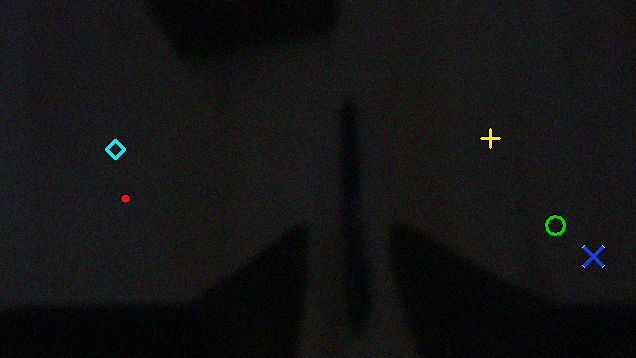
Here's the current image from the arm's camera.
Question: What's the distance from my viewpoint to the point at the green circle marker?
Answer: Maybe 216 mm.

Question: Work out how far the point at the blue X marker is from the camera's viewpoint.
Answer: The point at the blue X marker sits about 215 mm away.

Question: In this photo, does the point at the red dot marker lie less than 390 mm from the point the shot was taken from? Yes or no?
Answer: Yes.

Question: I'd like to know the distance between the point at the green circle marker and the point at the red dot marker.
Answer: Estimated: 281 mm.

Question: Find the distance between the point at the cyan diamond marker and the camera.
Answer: Maybe 200 mm.

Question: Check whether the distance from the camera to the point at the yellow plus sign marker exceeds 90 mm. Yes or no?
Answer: Yes.

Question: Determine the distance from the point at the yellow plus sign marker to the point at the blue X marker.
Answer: Roughly 105 mm in a straight line.

